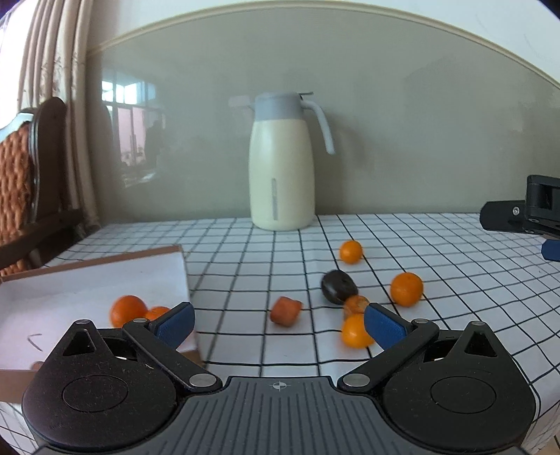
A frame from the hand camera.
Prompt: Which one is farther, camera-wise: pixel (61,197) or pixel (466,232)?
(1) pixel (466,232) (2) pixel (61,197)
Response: (2) pixel (61,197)

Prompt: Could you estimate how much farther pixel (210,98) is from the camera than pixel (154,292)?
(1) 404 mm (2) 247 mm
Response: (2) 247 mm

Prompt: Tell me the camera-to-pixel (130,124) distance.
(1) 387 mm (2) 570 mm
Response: (2) 570 mm

